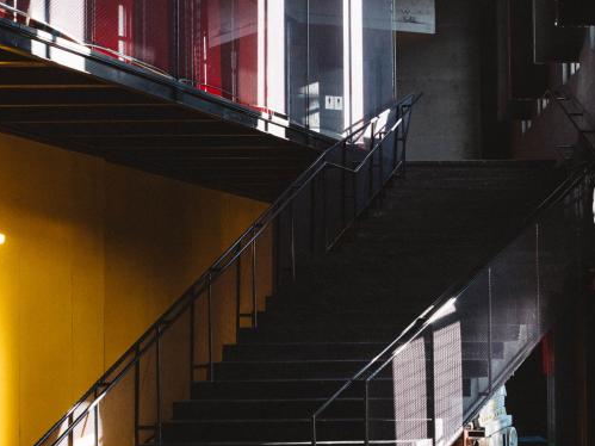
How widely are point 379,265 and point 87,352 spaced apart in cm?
325

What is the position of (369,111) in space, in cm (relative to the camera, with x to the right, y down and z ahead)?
(89, -139, 1472)

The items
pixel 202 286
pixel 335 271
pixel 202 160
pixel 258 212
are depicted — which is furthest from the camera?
pixel 258 212

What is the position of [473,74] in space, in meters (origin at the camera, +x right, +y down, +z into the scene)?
(3.64, -3.06, 24.20)

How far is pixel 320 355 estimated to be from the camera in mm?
10017

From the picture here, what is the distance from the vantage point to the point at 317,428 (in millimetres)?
9066

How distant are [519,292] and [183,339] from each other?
2.98m

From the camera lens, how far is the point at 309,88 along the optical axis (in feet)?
42.8

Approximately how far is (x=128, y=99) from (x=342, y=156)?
3.94 m

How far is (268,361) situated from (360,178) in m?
3.96

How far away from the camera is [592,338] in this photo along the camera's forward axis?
1295cm

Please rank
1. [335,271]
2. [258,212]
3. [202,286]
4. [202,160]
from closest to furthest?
[202,286]
[335,271]
[202,160]
[258,212]

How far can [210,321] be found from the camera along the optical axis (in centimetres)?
1005

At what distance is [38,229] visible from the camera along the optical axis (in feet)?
37.6

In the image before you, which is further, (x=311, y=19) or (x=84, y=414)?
(x=311, y=19)

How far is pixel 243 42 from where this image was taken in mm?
11369

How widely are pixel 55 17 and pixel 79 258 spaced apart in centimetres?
451

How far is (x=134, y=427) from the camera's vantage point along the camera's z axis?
879 cm

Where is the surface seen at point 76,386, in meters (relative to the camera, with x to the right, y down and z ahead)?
(-2.25, 1.67, 12.08)

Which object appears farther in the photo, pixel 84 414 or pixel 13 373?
pixel 13 373

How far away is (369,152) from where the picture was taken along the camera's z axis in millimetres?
13756

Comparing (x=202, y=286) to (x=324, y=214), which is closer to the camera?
(x=202, y=286)

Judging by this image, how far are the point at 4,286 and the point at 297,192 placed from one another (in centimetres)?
282
